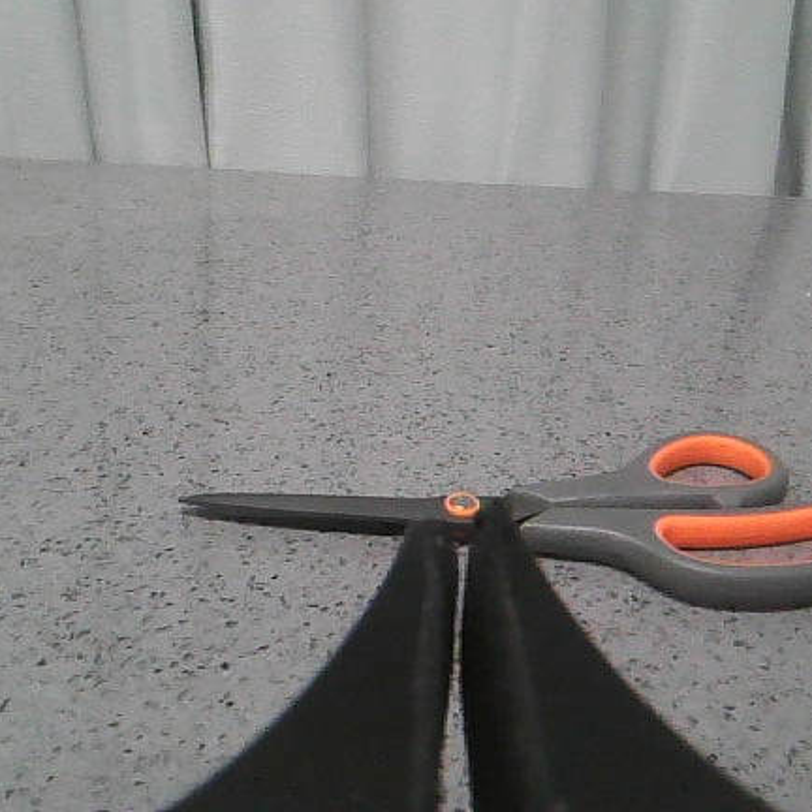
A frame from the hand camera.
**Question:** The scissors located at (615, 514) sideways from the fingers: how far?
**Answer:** Something like 4.6cm right.

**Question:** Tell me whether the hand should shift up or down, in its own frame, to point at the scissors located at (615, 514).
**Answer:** Shift down.

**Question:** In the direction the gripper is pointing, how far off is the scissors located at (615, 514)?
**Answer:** The scissors located at (615, 514): 13.7cm.

